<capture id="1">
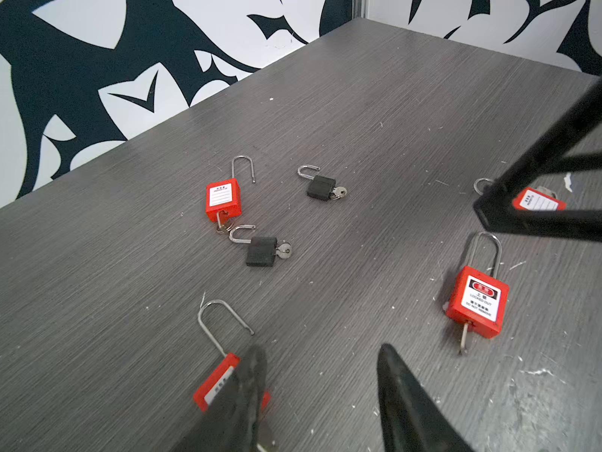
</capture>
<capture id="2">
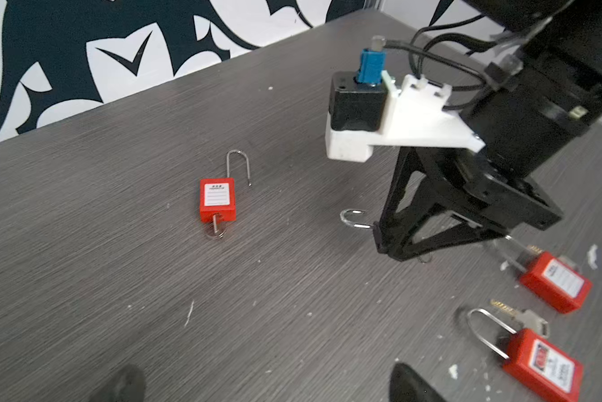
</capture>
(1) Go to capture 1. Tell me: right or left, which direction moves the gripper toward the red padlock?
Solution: left
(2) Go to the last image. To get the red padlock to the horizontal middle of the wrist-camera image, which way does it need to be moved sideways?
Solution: left
